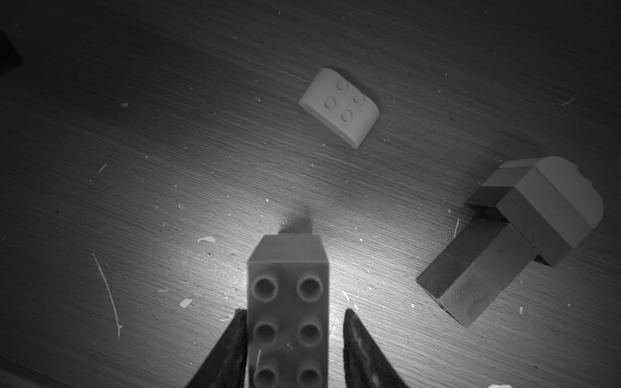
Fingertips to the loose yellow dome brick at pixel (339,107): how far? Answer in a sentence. The loose yellow dome brick at pixel (339,107) is located 0.139 m from the end effector's fingertips.
